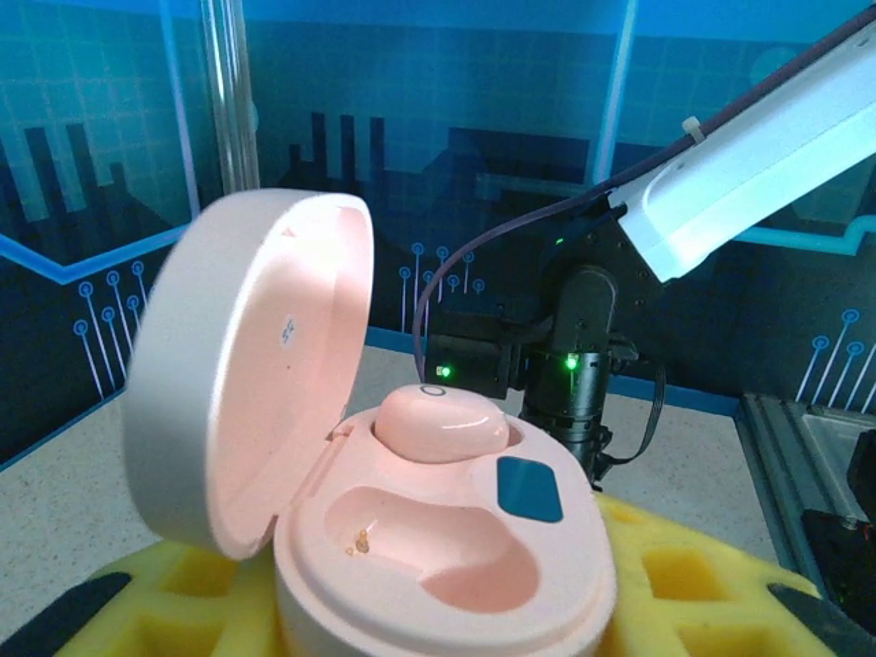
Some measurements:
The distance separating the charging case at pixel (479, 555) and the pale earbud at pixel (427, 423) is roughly 2.5 cm.
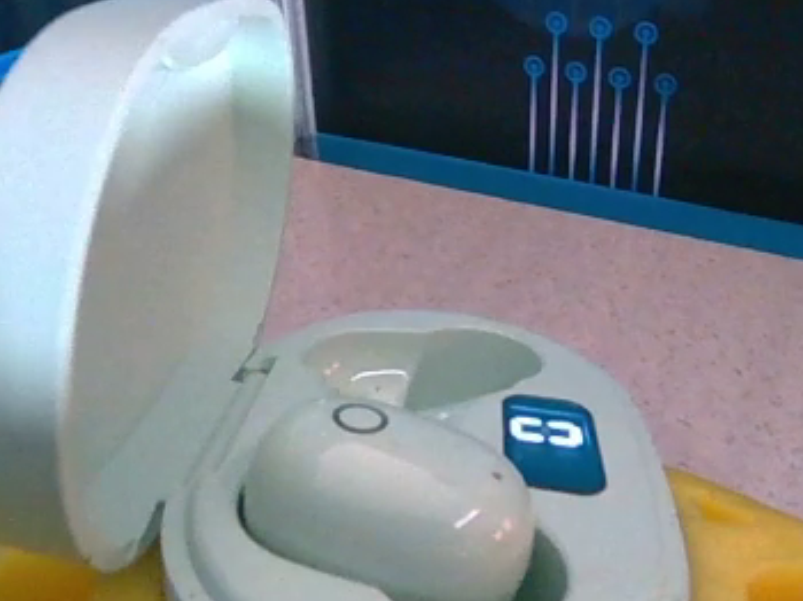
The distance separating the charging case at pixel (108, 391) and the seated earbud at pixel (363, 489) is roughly 2.2 cm.
